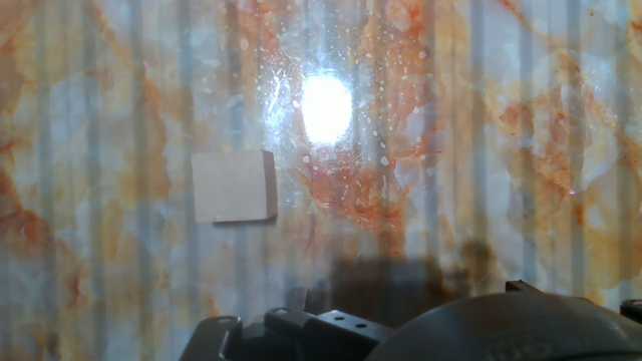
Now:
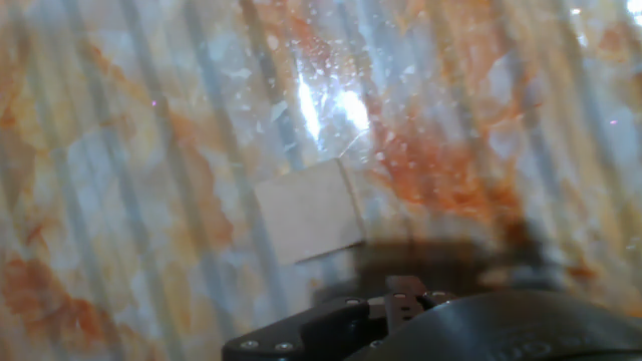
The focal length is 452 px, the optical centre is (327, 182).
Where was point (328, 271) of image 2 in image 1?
[240, 240]
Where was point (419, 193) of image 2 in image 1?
[329, 196]
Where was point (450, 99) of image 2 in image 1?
[373, 129]
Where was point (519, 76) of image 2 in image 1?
[430, 125]
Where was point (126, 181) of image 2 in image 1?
[94, 124]
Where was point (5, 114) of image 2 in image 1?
[7, 43]
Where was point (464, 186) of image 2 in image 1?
[365, 200]
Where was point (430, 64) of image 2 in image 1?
[364, 97]
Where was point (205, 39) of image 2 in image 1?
[189, 27]
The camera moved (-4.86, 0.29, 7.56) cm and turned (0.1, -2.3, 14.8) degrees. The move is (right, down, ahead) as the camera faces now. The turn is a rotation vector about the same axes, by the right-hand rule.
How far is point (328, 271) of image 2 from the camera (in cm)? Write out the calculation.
Same point in image 1: (240, 240)
Lens distortion: small
Corrected for the turn = (240, 240) rotated by (-0.1, 2.3, -14.8) degrees = (276, 258)
Shift in x = 276 − 328 = -52 px
Pixels from centre = 276 − 327 = -51 px
Depth = (focal length × move right − pixels from centre × move ahead) / shift = (452 × (-4.86) − (-51) × 7.56) / (-52) = (-2196.72 − (-385.56)) / (-52) = -1811.16 / (-52) = 34.8 cm
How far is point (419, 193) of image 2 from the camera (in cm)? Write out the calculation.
Same point in image 1: (329, 196)
Lens distortion: small
Corrected for the turn = (329, 196) rotated by (-0.1, 2.3, -14.8) degrees = (351, 193)
Shift in x = 351 − 419 = -68 px
Pixels from centre = 351 − 327 = 24 px
Depth = (focal length × move right − pixels from centre × move ahead) / shift = (452 × (-4.86) − 24 × 7.56) / (-68) = (-2196.72 − 181.44) / (-68) = -2378.16 / (-68) = 35.0 cm
